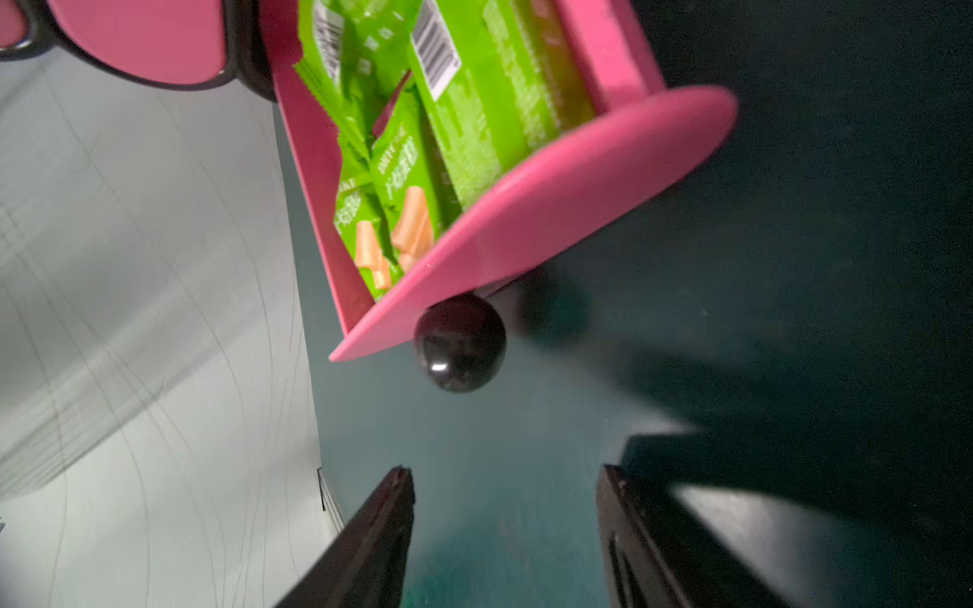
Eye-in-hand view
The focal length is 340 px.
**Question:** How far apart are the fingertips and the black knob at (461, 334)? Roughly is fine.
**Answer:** 4 centimetres.

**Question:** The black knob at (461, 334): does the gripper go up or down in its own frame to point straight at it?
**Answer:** Up.

